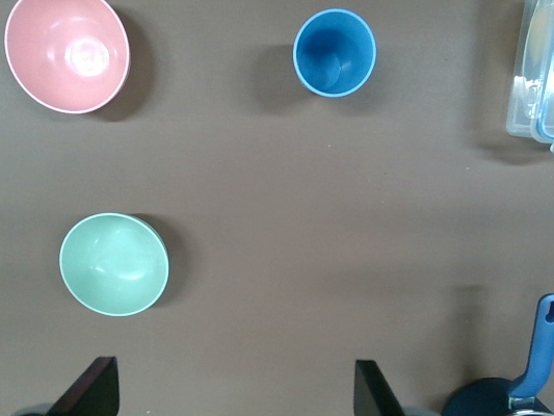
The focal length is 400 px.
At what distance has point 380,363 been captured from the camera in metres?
0.599

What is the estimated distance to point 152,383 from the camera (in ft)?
1.928

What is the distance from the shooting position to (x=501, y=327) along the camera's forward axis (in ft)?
1.959

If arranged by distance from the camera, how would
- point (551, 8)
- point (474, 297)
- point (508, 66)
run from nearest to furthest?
point (551, 8) → point (508, 66) → point (474, 297)

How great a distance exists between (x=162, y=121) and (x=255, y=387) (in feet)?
1.336

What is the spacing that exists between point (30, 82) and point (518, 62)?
59.3 cm

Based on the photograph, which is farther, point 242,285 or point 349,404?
point 349,404

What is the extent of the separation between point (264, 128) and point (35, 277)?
1.241 ft

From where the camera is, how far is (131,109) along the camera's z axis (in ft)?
1.673

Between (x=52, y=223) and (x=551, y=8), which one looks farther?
(x=52, y=223)

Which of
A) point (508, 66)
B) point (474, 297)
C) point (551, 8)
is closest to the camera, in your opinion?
point (551, 8)

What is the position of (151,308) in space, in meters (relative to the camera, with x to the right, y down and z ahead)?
(-0.180, 0.144, 0.565)

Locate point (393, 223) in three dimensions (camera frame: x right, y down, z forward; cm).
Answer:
(16.0, 2.1, 55.7)

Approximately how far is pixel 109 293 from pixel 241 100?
0.308 meters

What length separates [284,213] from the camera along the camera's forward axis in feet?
1.794

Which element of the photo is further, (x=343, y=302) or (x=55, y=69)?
(x=343, y=302)

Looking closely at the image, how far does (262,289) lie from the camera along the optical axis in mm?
566

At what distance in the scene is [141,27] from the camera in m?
0.492

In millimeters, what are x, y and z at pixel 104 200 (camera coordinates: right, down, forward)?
(-231, -10, 531)

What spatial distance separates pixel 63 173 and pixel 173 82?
0.614 feet

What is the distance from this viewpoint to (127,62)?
45.0 cm

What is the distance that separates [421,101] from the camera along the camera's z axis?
0.527m

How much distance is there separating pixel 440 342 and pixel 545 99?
0.356m
